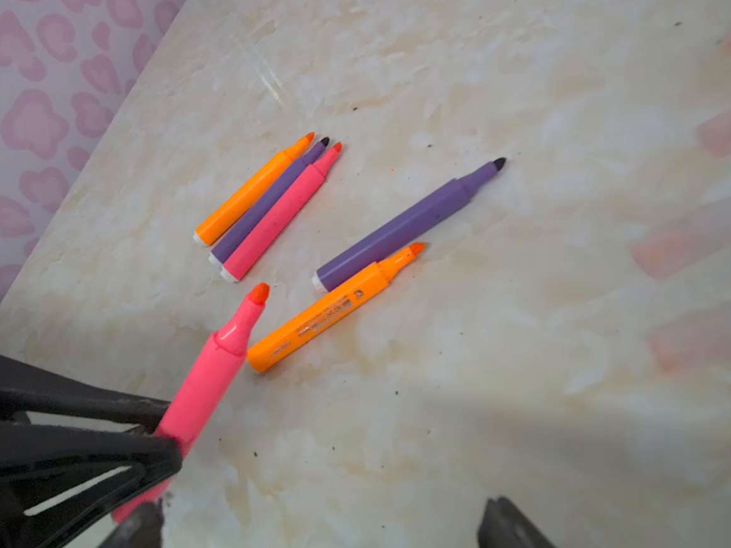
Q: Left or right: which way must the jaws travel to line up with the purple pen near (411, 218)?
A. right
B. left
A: A
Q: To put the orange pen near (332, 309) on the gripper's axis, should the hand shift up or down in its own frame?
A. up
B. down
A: B
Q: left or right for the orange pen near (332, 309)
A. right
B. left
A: A
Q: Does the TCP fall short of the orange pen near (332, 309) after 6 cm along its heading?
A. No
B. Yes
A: B
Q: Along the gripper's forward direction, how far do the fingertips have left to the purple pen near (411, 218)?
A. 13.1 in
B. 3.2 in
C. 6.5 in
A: C
